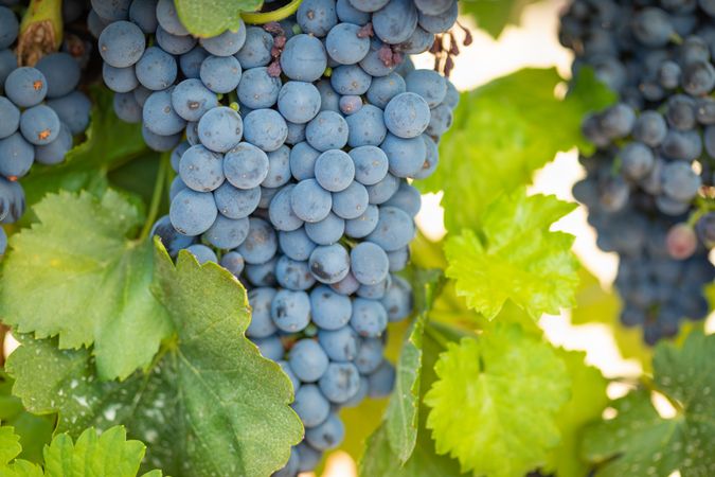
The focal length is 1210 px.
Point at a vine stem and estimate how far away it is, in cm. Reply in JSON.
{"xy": [156, 195], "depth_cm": 44.5}
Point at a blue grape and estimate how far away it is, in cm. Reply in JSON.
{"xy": [284, 211], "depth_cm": 40.2}
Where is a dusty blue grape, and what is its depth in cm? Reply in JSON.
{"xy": [193, 100], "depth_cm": 39.1}
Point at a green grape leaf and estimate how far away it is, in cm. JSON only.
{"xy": [506, 140], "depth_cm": 51.1}
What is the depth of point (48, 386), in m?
0.409
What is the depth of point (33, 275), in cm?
41.6
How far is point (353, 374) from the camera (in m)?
0.429
